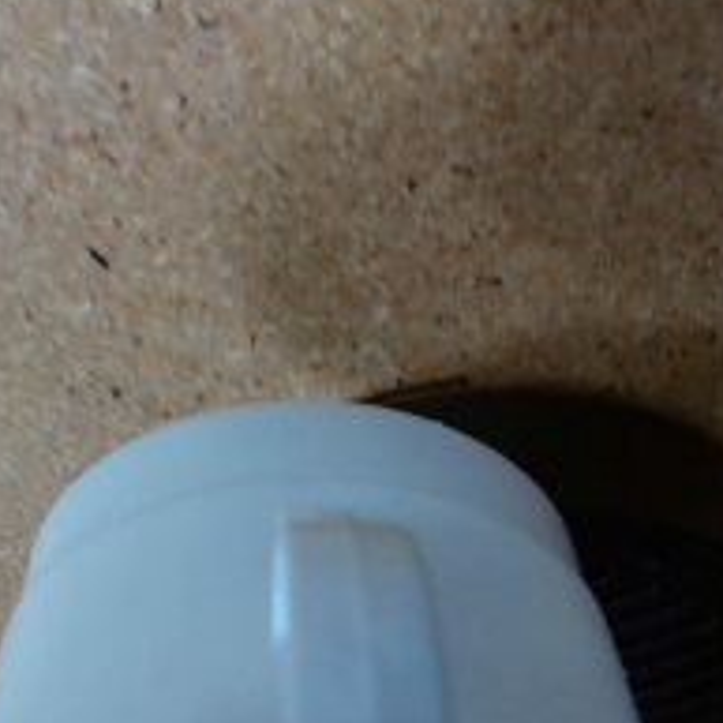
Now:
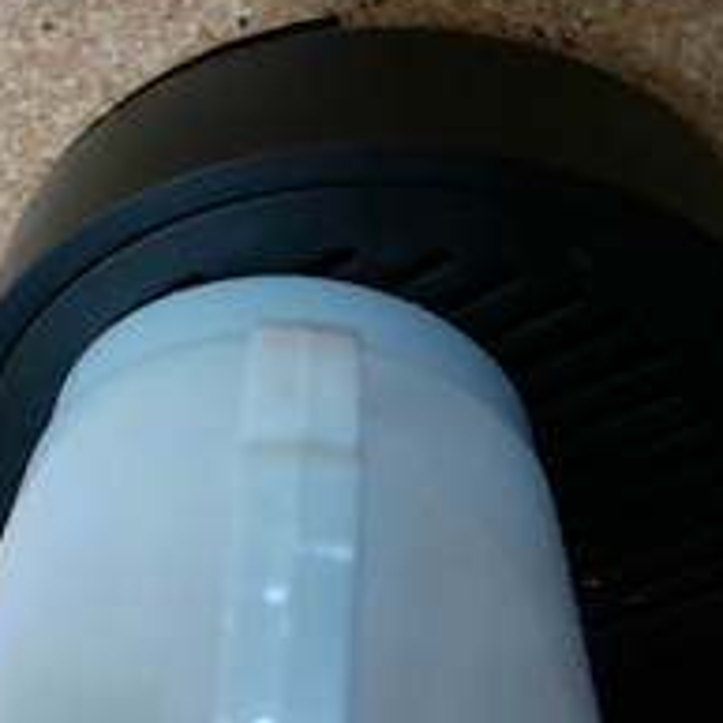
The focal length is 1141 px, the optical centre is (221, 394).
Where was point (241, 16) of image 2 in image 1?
[397, 378]
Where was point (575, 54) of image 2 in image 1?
[637, 402]
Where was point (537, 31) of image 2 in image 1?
[611, 387]
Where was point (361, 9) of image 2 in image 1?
[483, 374]
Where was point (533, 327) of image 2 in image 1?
[618, 606]
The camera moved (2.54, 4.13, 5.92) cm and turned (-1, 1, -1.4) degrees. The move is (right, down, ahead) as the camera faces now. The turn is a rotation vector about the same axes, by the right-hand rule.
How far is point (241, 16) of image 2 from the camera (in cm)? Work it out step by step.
Same point in image 1: (397, 378)
Lens distortion: small
With the camera's turn undone = (397, 378) rotated by (1, -1, 1.4) degrees = (377, 362)
Parallax in y = 362 - 16 = 346 px
Pixels from centre = 362 - 394 = -32 px
Depth = (focal length * move down - pixels from centre * move ahead) / parallax = (1141 * 4.13 - (-32) * 5.92) / 346 = (4712.33 - (-189.44)) / 346 = 4901.77 / 346 = 14.2 cm
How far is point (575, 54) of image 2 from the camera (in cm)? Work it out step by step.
Same point in image 1: (637, 402)
Lens distortion: small
With the camera's turn undone = (637, 402) rotated by (1, -1, 1.4) degrees = (614, 392)
Parallax in y = 392 - 54 = 338 px
Pixels from centre = 392 - 394 = -2 px
Depth = (focal length * move down - pixels from centre * move ahead) / parallax = (1141 * 4.13 - (-2) * 5.92) / 338 = (4712.33 - (-11.84)) / 338 = 4724.17 / 338 = 14.0 cm
